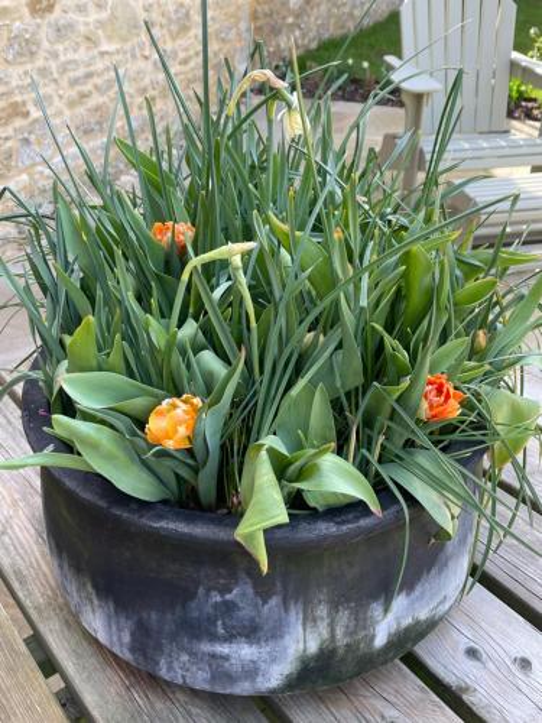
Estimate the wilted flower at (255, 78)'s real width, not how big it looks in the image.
3 centimeters
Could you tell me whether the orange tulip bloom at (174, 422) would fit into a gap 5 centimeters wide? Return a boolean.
false
